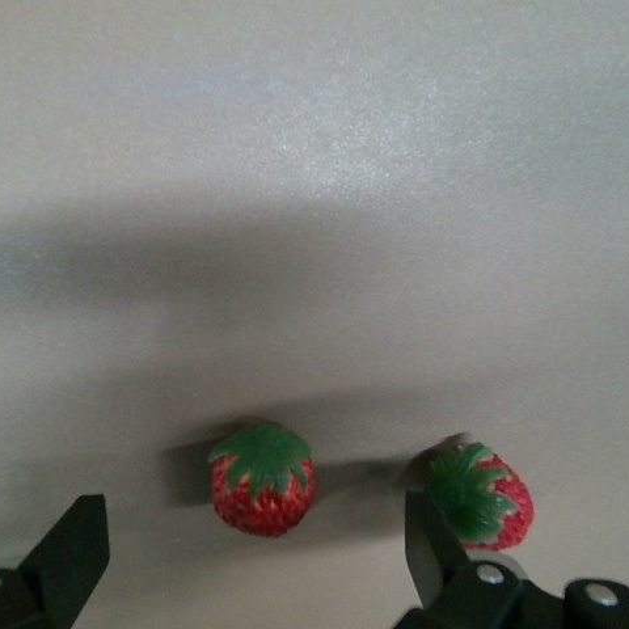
- To pick up the strawberry at x=262, y=471, how wide is it across (centimetres)? Digits only.
= 3.0
- What's the distance to the strawberry at x=262, y=471 from the camera position (centimetres)? Digits only.
= 14.0
